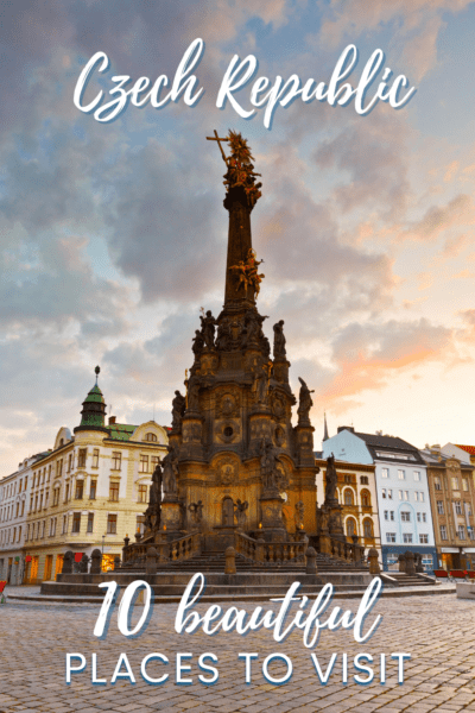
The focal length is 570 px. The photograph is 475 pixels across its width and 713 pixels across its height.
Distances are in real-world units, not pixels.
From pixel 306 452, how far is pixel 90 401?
2996cm

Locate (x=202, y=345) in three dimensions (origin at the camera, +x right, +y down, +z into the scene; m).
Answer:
(-1.88, -0.60, 30.42)

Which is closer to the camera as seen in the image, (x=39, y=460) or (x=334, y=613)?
(x=334, y=613)

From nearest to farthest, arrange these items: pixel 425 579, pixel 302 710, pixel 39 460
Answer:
pixel 302 710 < pixel 425 579 < pixel 39 460

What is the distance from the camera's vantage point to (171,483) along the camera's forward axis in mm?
25562

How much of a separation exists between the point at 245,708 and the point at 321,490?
56130mm

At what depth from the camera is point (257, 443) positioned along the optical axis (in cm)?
2631

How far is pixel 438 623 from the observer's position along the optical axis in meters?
12.2

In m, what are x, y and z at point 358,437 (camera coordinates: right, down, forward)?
(13.97, 9.43, 65.81)

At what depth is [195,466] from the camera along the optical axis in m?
26.7

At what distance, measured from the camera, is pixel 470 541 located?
64.6m

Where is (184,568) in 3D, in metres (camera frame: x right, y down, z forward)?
(-2.06, 8.27, 22.17)

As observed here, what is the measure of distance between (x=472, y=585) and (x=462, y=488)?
5135 cm

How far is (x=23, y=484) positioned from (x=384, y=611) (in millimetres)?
60957

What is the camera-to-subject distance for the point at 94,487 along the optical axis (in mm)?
50625

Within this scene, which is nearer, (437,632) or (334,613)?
(334,613)

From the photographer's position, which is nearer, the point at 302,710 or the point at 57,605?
the point at 302,710

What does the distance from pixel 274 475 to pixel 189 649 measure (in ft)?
52.7

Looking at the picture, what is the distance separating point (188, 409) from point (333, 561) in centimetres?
976

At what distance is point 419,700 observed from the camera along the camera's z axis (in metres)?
5.75

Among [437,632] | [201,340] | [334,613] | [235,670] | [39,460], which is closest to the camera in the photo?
[235,670]

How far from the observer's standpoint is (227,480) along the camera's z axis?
2669 centimetres

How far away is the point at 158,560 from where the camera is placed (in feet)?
75.3
